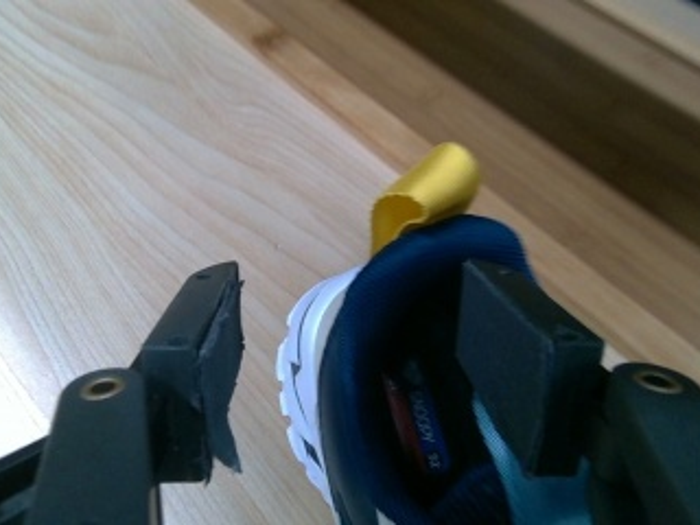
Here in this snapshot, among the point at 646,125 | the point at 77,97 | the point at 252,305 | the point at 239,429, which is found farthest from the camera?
the point at 646,125

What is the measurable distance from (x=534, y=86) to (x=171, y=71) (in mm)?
216

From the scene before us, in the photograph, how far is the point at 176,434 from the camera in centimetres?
6.9

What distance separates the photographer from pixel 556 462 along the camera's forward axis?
0.240 feet

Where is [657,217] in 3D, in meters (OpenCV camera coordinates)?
(0.157, -0.023, 0.256)

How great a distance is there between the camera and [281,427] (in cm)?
18.2

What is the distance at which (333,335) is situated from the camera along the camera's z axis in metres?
0.103

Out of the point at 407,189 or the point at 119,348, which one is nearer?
the point at 407,189

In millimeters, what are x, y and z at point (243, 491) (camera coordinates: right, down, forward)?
(-39, 83, 170)

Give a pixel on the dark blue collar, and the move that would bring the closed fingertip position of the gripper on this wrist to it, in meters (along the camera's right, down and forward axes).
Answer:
(418,272), offset (0.015, -0.004, -0.009)

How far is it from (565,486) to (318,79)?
24.8 cm

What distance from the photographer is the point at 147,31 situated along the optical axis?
281 millimetres

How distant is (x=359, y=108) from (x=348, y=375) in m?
0.195

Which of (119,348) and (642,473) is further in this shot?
(119,348)

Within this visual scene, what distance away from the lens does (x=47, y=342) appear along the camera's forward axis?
185 millimetres

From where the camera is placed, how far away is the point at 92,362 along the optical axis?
18.4 cm

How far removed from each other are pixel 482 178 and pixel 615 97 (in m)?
0.116

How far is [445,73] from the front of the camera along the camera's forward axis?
0.291 m
